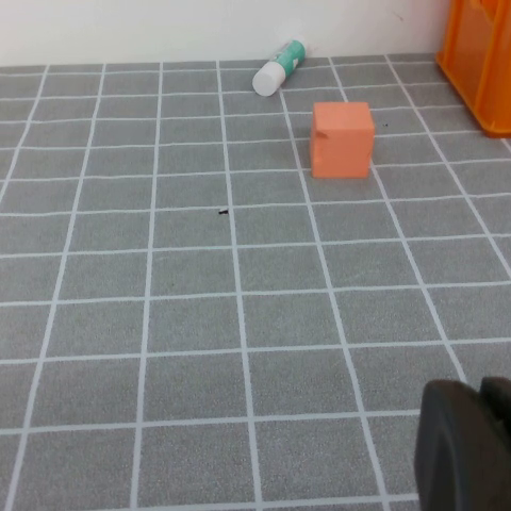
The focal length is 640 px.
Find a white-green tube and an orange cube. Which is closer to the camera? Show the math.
White-green tube: pixel (277, 69), depth ≈ 53.2 cm
Orange cube: pixel (343, 128), depth ≈ 41.2 cm
Comparison: 41.2 < 53.2
Closer: orange cube
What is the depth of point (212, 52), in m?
0.59
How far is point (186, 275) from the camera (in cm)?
36.1
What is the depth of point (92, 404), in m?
0.29
